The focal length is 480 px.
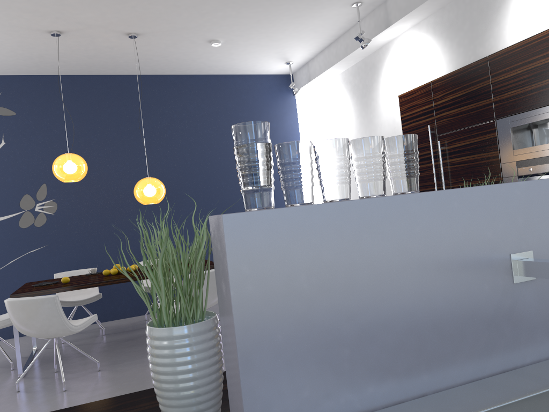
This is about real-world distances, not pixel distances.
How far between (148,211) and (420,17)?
14.5 ft

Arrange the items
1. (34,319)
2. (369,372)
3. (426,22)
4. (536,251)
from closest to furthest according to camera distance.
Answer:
1. (369,372)
2. (536,251)
3. (34,319)
4. (426,22)

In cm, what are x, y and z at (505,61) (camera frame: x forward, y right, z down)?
(423, 205, -128)

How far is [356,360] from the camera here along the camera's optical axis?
2.87 ft

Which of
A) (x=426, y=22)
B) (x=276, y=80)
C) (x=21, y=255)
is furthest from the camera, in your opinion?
(x=276, y=80)

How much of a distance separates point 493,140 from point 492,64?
0.70 metres

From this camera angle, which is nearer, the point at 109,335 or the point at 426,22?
the point at 426,22

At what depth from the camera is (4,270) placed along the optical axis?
6.27 metres

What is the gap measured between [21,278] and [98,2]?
12.4ft

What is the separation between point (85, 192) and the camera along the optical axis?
6666 mm

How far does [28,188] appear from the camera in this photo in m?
6.42

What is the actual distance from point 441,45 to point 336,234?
4.81 m

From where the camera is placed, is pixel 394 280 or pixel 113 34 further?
pixel 113 34

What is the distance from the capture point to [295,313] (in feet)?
2.74

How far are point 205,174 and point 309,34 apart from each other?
2568 millimetres

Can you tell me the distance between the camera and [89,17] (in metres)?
4.95

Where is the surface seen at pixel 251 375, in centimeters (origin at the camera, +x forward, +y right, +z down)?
(80, -4, 29)

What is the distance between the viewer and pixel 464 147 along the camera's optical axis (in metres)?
4.79

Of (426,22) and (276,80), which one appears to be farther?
(276,80)

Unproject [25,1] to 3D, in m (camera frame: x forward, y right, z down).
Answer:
(4.46, -2.34, -1.92)

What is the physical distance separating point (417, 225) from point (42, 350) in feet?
13.6

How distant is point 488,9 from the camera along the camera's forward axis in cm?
442

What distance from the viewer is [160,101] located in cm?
709
